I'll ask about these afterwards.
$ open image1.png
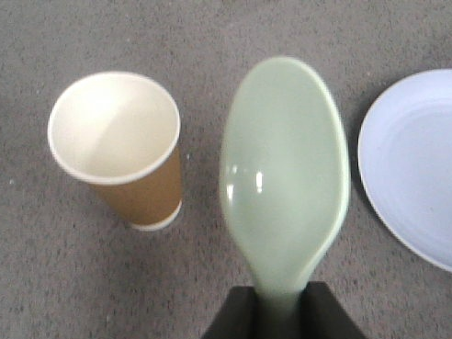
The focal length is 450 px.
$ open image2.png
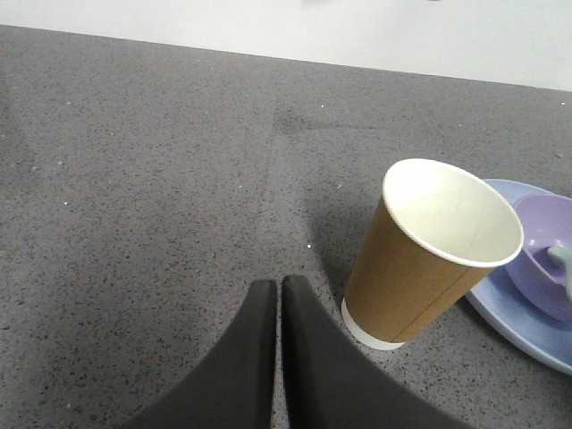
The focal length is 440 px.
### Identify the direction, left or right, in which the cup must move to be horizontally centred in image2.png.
left

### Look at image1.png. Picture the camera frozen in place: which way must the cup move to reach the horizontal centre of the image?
right

